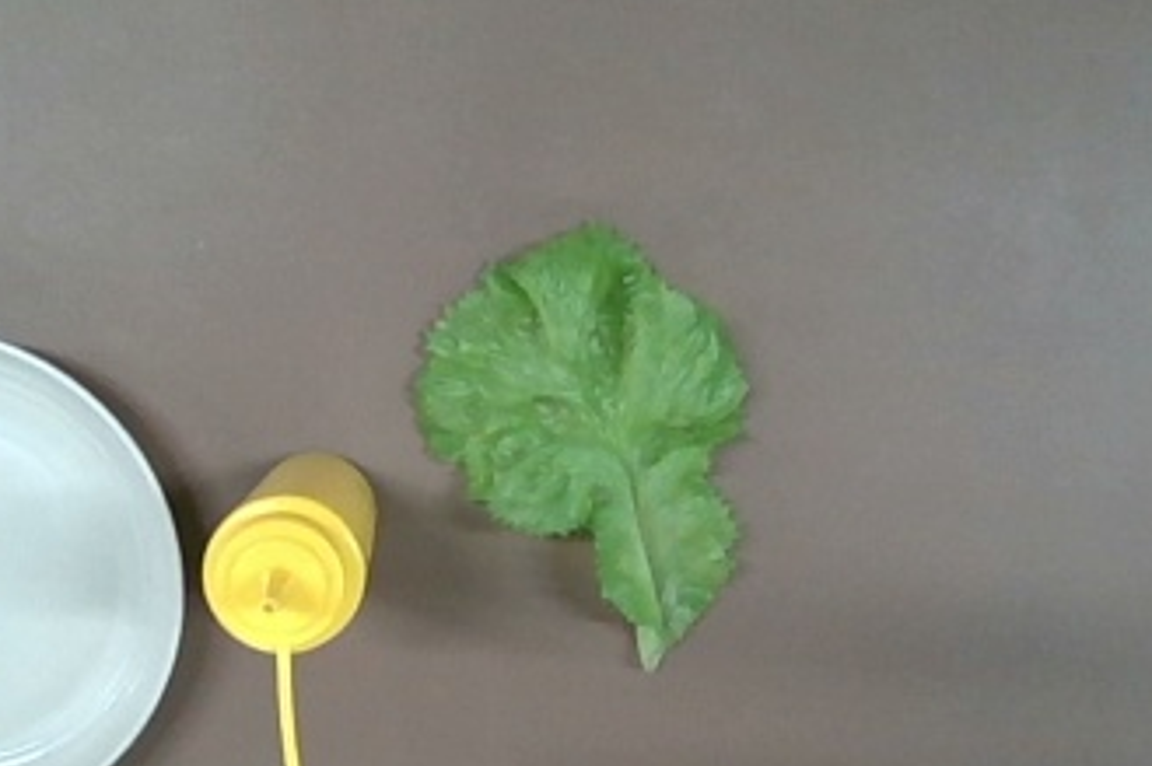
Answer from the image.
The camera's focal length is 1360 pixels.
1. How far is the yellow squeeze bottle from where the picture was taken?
roughly 38.6 cm
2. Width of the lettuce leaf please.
roughly 14.1 cm
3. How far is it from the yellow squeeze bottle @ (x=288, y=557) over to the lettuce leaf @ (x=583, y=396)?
roughly 17.0 cm
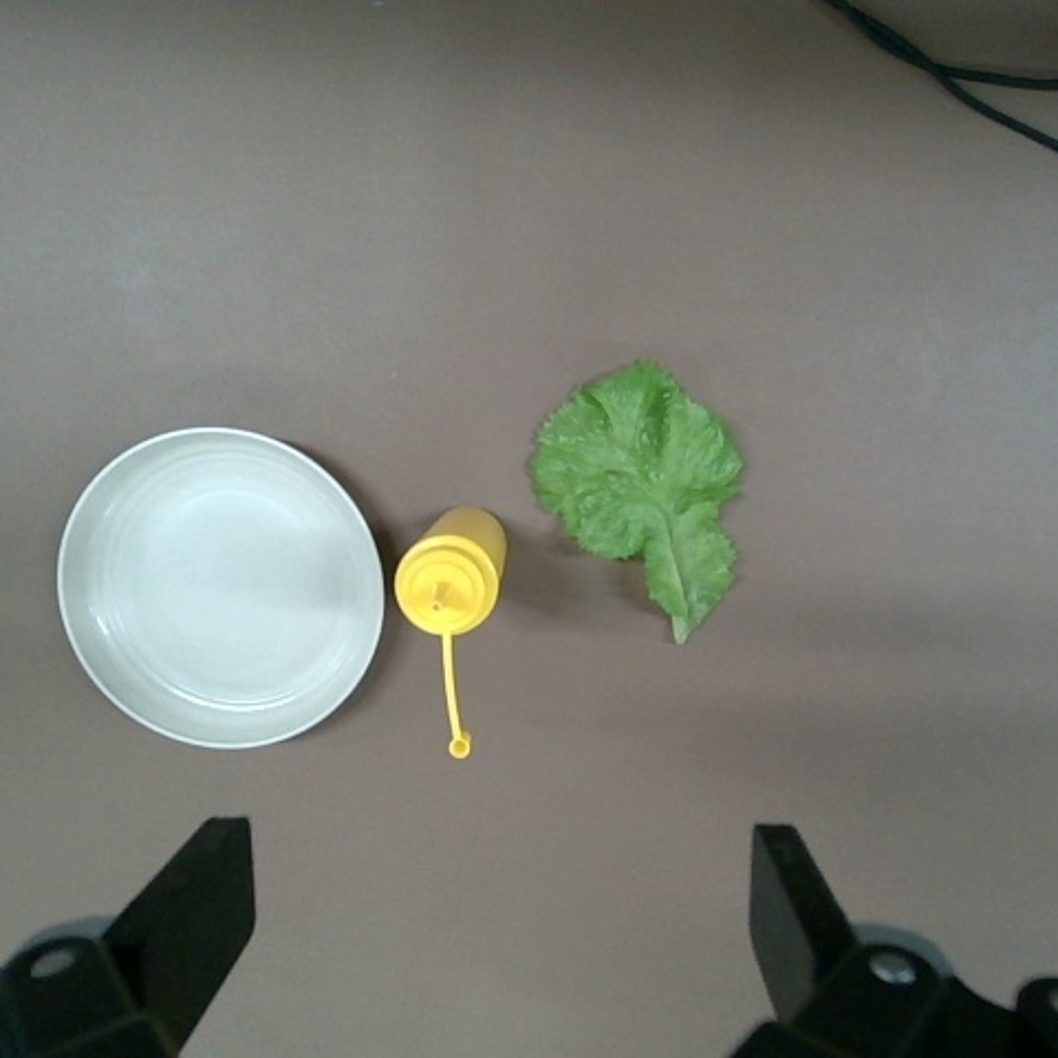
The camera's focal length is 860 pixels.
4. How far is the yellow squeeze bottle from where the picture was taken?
roughly 38.1 cm
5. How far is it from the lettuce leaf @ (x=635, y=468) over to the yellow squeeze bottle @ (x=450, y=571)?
roughly 17.0 cm
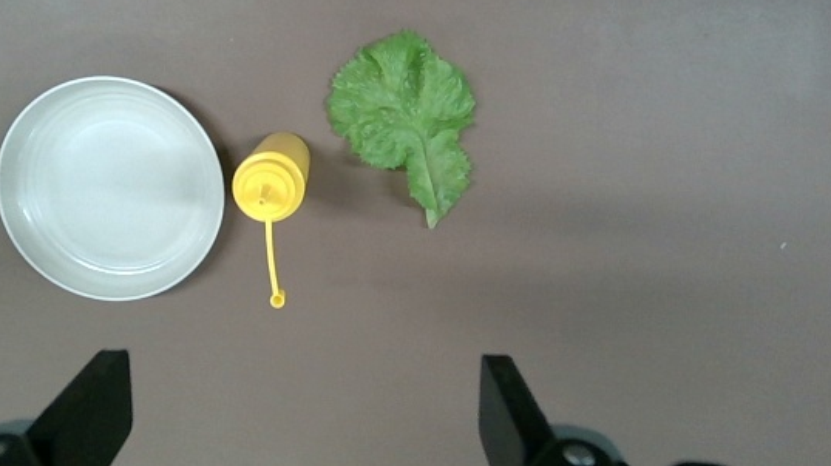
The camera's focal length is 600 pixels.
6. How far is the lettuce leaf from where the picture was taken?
roughly 51.2 cm
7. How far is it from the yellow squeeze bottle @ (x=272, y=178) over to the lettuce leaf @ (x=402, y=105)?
roughly 17.0 cm
